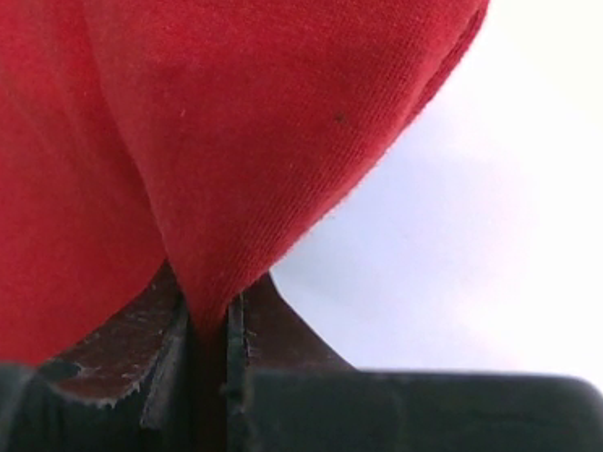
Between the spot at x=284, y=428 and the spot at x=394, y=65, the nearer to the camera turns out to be the spot at x=284, y=428.
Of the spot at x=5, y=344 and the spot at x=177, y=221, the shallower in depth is the spot at x=177, y=221.
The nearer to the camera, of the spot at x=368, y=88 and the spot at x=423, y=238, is the spot at x=368, y=88.
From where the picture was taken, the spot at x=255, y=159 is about 11.0 cm away.
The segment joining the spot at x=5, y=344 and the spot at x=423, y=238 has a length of 24.5 cm.
